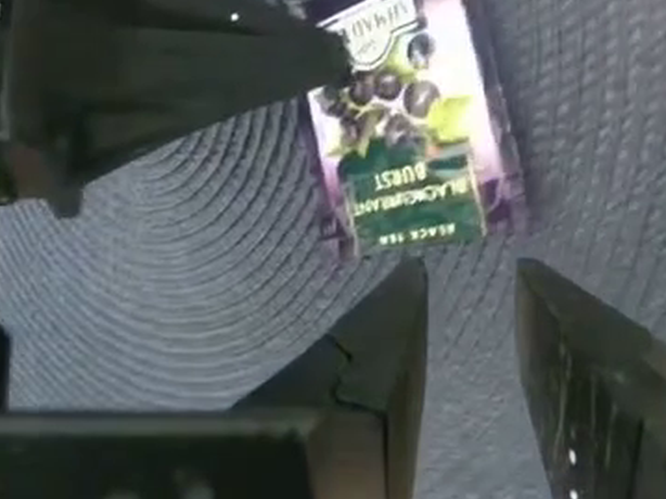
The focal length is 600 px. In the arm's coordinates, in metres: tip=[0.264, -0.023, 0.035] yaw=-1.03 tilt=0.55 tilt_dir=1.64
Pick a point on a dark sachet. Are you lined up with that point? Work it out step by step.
Dark sachet: pixel (414, 145)
Spot straight below the gripper: (552, 240)
Gap right in the picture ~ -0.035 m
Gap up in the picture ~ 0.022 m
Picture right, in the arm's axes = (cos(yaw), sin(yaw)) = (cos(-1.03), sin(-1.03)) = (0.515, -0.857)
Picture up, in the arm's axes = (-sin(yaw), cos(yaw)) = (0.857, 0.515)
Move = gap right * picture right + gap up * picture up = -0.035 * (0.515, -0.857) + 0.022 * (0.857, 0.515) = (0.001, 0.041) m
Target = tip + move = (0.264, -0.023) + (0.001, 0.041) = (0.265, 0.018) m
Length of the move = sqrt(0.001**2 + 0.041**2) = 0.041 m
Lined up (within 0.02 m)? 0.041 >= 0.02, so no
